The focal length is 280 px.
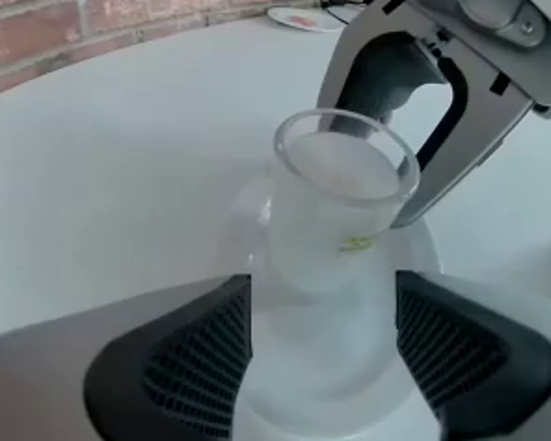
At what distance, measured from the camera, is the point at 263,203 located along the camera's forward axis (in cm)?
18.5

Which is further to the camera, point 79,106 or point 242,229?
point 79,106

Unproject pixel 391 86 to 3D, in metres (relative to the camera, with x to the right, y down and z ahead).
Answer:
(0.075, -0.085, 0.157)

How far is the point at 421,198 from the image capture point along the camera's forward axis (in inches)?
4.96

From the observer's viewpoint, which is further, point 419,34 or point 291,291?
point 291,291

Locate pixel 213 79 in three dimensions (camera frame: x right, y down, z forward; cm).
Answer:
(-7.5, -15.4, 28.9)

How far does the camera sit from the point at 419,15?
0.10 meters

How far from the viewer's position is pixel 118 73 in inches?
10.94

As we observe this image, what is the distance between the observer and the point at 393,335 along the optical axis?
13.5cm

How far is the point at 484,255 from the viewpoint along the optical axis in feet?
0.57

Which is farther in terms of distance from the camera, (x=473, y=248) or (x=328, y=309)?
(x=473, y=248)

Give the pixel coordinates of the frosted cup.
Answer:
(334, 203)

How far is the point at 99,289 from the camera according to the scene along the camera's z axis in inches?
5.85

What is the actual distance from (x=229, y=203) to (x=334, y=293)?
8.8 cm

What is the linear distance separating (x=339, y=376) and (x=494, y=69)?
0.509 ft

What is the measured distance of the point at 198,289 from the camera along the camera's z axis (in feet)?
0.30

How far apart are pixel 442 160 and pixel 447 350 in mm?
84

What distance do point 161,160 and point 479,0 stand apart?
0.22m
